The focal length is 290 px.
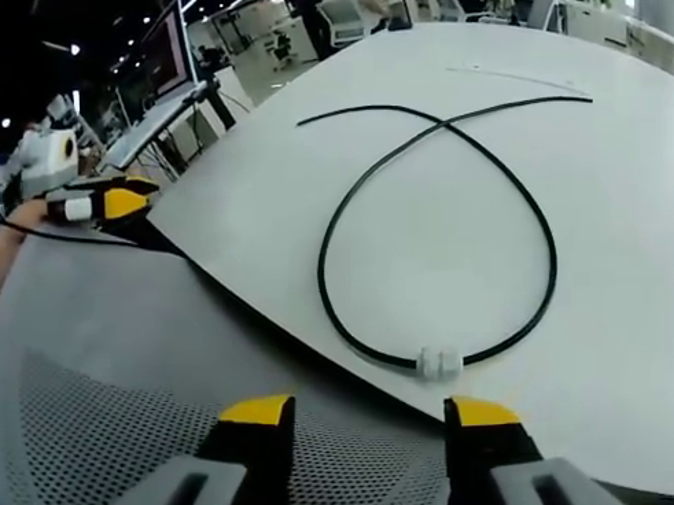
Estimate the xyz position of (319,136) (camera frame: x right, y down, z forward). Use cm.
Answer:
(-3.3, -19.3, 45.6)

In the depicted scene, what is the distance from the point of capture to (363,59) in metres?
0.688

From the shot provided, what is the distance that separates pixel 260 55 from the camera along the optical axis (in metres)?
4.481

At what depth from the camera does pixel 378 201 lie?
0.314 meters

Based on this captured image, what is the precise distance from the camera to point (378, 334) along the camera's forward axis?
0.224 m

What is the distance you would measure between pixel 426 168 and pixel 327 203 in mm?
124

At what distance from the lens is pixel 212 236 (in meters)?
0.396

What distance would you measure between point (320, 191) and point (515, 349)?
11.09 inches

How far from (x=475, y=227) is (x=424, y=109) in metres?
0.261

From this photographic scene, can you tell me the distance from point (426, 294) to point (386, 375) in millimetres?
74

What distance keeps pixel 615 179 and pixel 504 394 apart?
0.965 feet

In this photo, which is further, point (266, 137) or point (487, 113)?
point (266, 137)

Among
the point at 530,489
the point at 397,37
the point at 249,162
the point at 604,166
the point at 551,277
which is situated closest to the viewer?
the point at 530,489

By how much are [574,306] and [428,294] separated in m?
0.127

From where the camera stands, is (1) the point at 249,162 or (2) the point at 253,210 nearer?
(2) the point at 253,210

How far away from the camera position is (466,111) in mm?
373

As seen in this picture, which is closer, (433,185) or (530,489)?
(530,489)

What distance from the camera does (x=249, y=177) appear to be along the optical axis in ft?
1.494

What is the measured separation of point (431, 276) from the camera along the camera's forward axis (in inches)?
9.36

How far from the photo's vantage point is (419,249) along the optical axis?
0.848 feet

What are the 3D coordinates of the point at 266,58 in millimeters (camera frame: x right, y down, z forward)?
(-1417, -3619, 4432)

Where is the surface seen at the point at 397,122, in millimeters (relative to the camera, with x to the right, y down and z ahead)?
(86, -200, 406)

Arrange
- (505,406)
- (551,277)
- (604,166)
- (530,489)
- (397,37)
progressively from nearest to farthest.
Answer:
(530,489), (505,406), (551,277), (604,166), (397,37)
